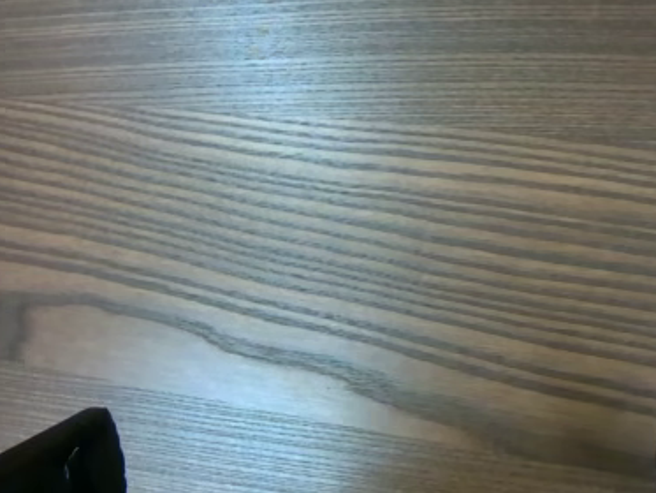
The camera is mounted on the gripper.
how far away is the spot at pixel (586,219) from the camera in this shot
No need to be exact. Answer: That's 24 centimetres.
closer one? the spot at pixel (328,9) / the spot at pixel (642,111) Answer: The spot at pixel (642,111) is closer to the camera.
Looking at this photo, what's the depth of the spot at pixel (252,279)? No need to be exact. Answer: The camera is 30 centimetres from the spot at pixel (252,279).
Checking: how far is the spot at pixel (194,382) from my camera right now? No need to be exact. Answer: About 32 centimetres.
